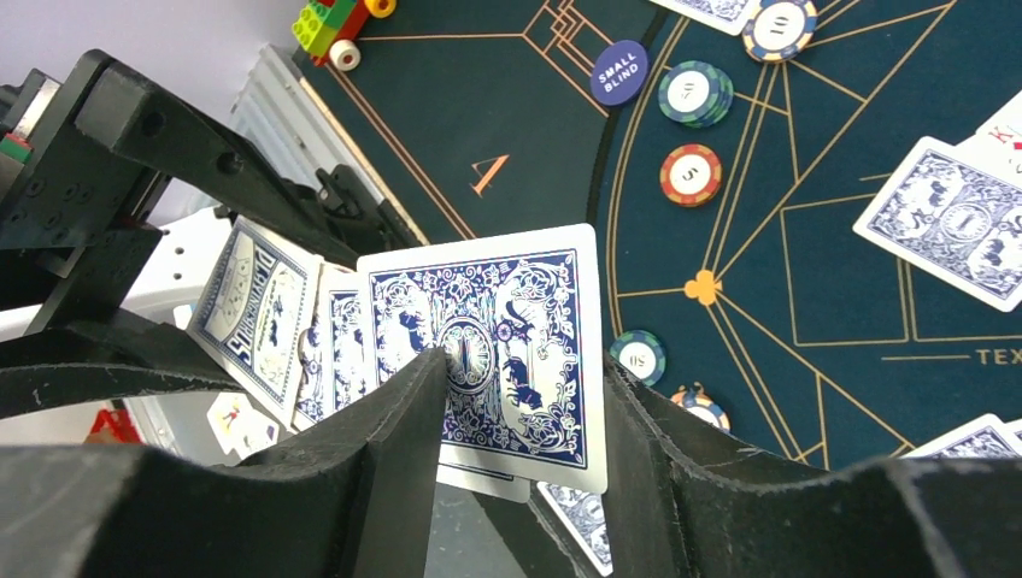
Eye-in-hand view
1. To push the red-orange chip at (689, 169) closer to the top card at (941, 217), which way in the camera image should the gripper shove it, left or right?
Right
2. Which direction, left or right from the camera's perspective, does the red-orange chip at (689, 169) travel if someone pushes it directly away from the top card at (941, 217)?
Left
